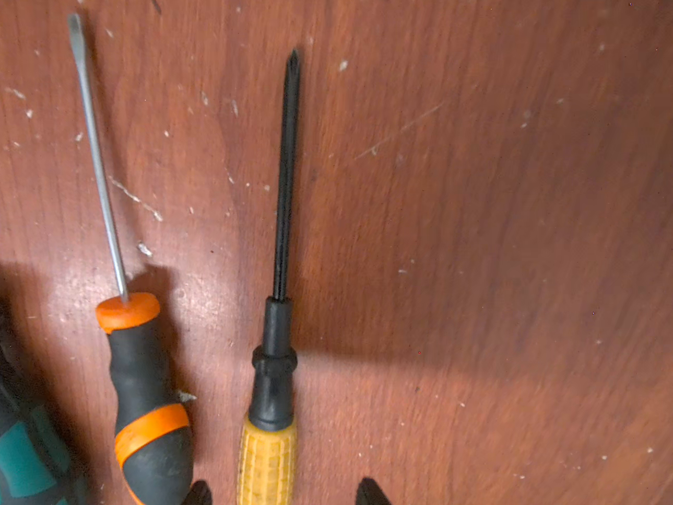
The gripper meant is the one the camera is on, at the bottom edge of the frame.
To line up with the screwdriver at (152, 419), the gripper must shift left.
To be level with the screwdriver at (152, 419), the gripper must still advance 3 cm.
